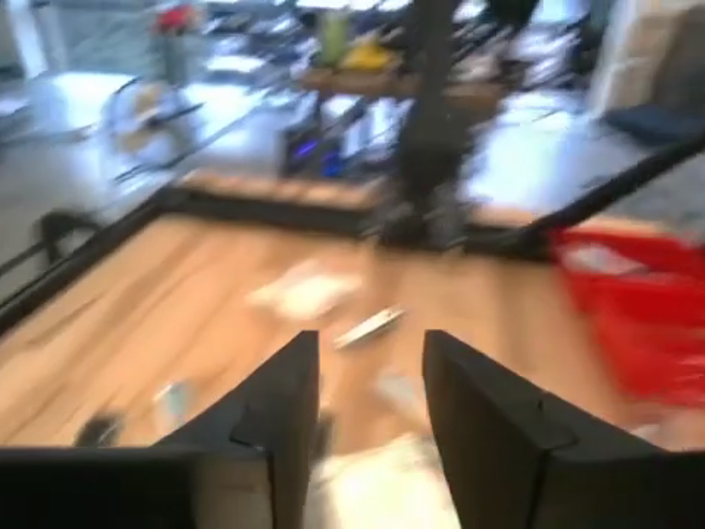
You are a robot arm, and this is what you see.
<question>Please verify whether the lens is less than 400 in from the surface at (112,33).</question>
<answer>Yes</answer>
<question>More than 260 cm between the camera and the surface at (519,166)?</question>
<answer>Yes</answer>
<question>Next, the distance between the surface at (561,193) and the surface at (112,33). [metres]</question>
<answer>3.973</answer>
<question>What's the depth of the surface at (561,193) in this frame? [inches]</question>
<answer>119.1</answer>
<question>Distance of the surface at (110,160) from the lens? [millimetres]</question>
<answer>3327</answer>
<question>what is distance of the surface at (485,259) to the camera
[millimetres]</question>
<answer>627</answer>
